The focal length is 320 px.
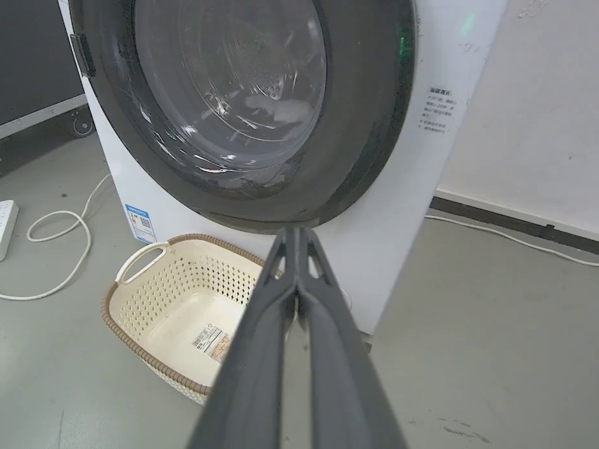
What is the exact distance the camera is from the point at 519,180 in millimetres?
859

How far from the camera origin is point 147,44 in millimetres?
448

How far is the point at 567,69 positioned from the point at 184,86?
2.681 ft

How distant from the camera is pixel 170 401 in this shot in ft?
1.733

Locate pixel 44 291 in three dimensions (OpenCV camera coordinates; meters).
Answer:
(-0.574, 0.152, 0.673)

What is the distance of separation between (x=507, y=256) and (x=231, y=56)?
2.811 feet

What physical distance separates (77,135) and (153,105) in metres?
1.002

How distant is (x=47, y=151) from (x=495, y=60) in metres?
1.498

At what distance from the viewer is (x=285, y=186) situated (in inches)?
17.38

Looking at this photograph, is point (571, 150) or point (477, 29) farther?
point (571, 150)

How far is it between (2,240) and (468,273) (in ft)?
3.912

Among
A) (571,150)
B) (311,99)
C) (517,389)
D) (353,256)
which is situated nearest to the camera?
(311,99)

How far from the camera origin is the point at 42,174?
40.45 inches

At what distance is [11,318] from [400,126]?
2.690 ft

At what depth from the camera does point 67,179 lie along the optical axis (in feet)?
3.322

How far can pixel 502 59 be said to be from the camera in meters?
0.720

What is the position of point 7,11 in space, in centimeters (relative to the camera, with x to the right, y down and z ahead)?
(-84.1, -61.3, 81.3)

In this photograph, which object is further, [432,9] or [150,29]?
[150,29]

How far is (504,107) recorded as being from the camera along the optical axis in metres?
0.775

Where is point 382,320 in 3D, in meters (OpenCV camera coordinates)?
(0.179, 0.209, 0.690)

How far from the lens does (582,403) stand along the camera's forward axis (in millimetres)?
578

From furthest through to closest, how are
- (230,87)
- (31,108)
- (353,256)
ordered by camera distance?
(31,108), (353,256), (230,87)

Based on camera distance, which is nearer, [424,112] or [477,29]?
[477,29]
